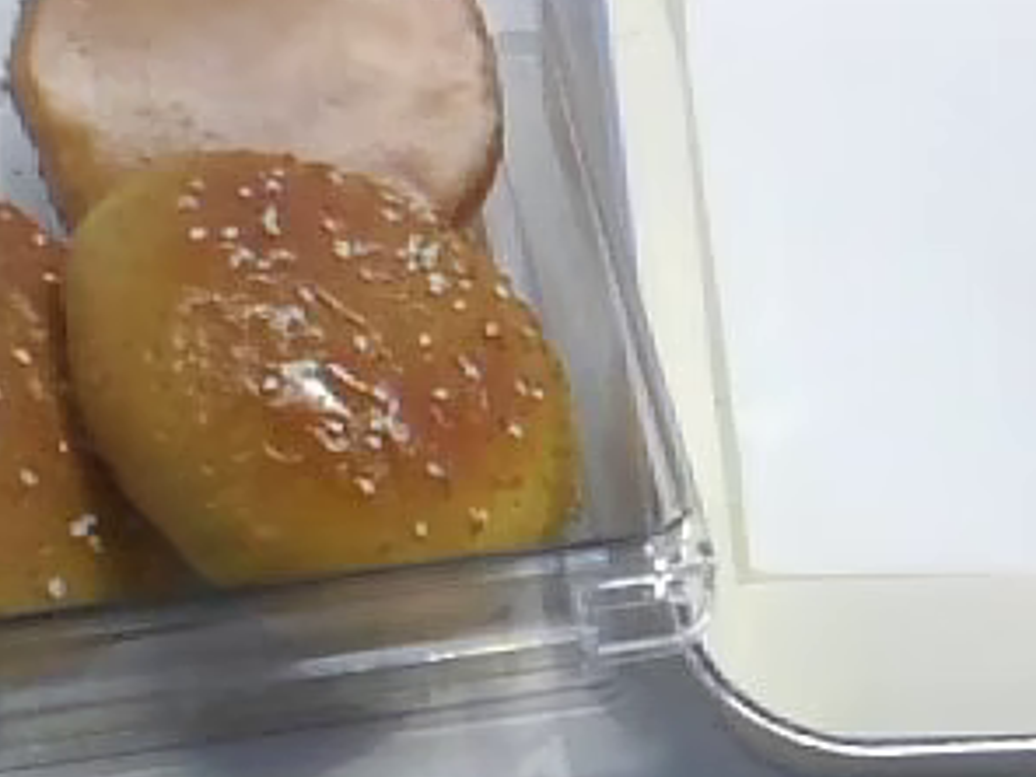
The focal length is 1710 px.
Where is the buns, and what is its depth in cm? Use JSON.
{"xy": [124, 362], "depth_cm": 25.2}
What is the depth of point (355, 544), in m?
0.245
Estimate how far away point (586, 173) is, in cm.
33.5
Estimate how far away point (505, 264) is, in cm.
32.5
